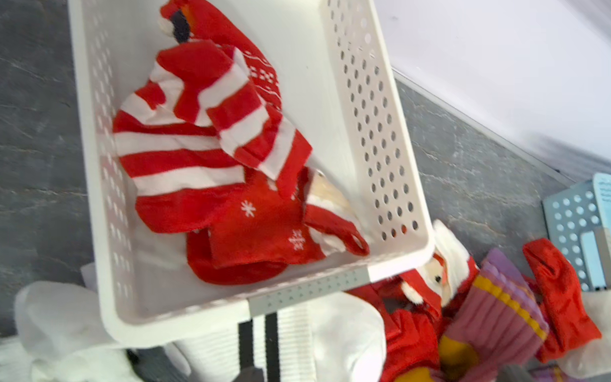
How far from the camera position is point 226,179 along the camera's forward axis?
253 mm

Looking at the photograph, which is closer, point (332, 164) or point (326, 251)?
point (326, 251)

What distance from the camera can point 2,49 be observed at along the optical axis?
284 millimetres

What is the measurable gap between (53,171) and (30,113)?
0.041m

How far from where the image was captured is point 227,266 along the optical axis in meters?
0.252

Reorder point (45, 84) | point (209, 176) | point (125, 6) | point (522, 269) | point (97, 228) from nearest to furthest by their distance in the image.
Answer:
point (97, 228)
point (209, 176)
point (45, 84)
point (125, 6)
point (522, 269)

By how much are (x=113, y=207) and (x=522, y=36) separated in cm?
39.5

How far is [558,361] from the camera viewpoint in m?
0.340

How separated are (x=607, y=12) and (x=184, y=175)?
404 mm

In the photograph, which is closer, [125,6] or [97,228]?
[97,228]

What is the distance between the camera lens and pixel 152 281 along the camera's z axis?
0.264 meters

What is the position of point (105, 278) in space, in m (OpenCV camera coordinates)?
(-0.094, 0.040, 0.186)

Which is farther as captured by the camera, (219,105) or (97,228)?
(219,105)

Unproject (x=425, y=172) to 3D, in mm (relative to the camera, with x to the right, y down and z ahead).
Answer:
(139, -21, 369)

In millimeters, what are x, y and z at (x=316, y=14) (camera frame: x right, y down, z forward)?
(16, -178, 370)

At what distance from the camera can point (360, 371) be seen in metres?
0.238

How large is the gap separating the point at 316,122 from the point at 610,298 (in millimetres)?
367

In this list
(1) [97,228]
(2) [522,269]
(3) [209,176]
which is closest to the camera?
(1) [97,228]

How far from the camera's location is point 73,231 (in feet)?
0.865

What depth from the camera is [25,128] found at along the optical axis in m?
0.274

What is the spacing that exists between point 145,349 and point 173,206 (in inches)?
3.27

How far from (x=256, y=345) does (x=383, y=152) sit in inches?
6.93

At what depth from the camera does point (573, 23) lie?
298 mm
